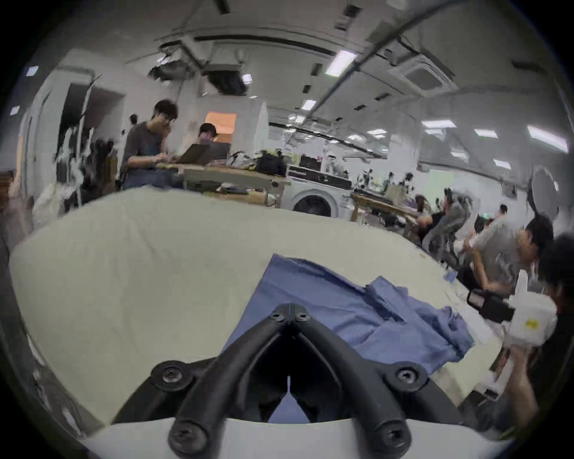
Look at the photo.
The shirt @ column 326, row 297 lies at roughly 36.8 centimeters from the camera.
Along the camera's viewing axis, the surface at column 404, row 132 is 480.5 centimeters out.
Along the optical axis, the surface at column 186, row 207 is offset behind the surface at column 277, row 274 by 30.7 centimeters.
